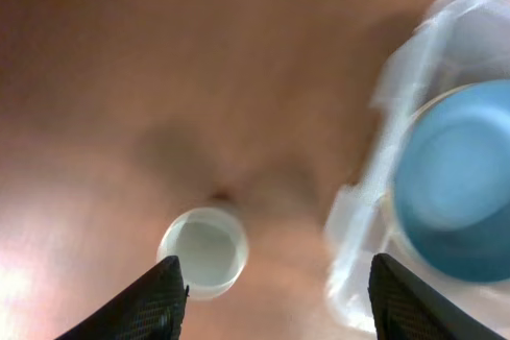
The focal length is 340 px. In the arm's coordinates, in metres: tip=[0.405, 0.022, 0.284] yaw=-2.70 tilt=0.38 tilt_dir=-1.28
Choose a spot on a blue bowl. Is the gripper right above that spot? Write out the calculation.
Blue bowl: pixel (491, 184)
Spot straight below the gripper: (264, 162)
Offset right in the image ≈ 0.251 m
Offset up in the image ≈ -0.020 m
Image right, in the arm's axes = (cos(yaw), sin(yaw)) = (cos(-2.70), sin(-2.70)) = (-0.904, -0.427)
Image up, in the arm's axes = (-sin(yaw), cos(yaw)) = (0.427, -0.904)
Move = offset right × image right + offset up × image up = 0.251 × (-0.904, -0.427) + (-0.020) × (0.427, -0.904) = (-0.235, -0.089) m
Goal = tip + move = (0.405, 0.022) + (-0.235, -0.089) = (0.170, -0.067) m
Distance to move = √((-0.235)² + (-0.089)²) = 0.251 m
Lined up (within 0.02 m)? 0.251 ≥ 0.02, so no
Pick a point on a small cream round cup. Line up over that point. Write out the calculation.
Small cream round cup: pixel (211, 216)
Spot straight below the gripper: (264, 162)
Offset right in the image ≈ -0.056 m
Offset up in the image ≈ -0.053 m
Image right, in the arm's axes = (cos(yaw), sin(yaw)) = (cos(-2.70), sin(-2.70)) = (-0.904, -0.427)
Image up, in the arm's axes = (-sin(yaw), cos(yaw)) = (0.427, -0.904)
Move = offset right × image right + offset up × image up = -0.056 × (-0.904, -0.427) + (-0.053) × (0.427, -0.904) = (0.028, 0.072) m
Goal = tip + move = (0.405, 0.022) + (0.028, 0.072) = (0.433, 0.094) m
Distance to move = √(0.028² + 0.072²) = 0.077 m
Lined up before moving (within 0.02 m)? 0.077 ≥ 0.02, so no
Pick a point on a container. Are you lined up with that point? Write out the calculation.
Container: pixel (489, 37)
Spot straight below the gripper: (264, 162)
Offset right in the image ≈ 0.199 m
Offset up in the image ≈ 0.122 m
Image right, in the arm's axes = (cos(yaw), sin(yaw)) = (cos(-2.70), sin(-2.70)) = (-0.904, -0.427)
Image up, in the arm's axes = (-sin(yaw), cos(yaw)) = (0.427, -0.904)
Move = offset right × image right + offset up × image up = 0.199 × (-0.904, -0.427) + 0.122 × (0.427, -0.904) = (-0.128, -0.195) m
Goal = tip + move = (0.405, 0.022) + (-0.128, -0.195) = (0.277, -0.173) m
Distance to move = √((-0.128)² + (-0.195)²) = 0.233 m
Lined up (within 0.02 m)? 0.233 ≥ 0.02, so no
